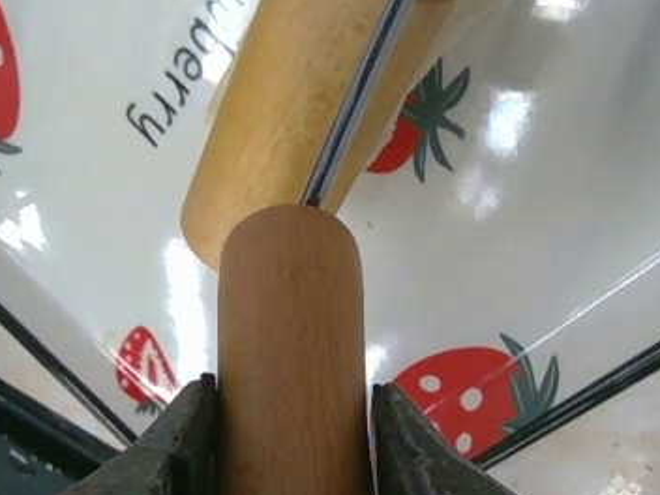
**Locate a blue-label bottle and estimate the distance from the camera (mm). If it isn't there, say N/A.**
N/A

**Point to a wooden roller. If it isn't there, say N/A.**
(x=315, y=75)

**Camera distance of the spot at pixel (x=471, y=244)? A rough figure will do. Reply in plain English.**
The spot at pixel (x=471, y=244) sits about 245 millimeters away.

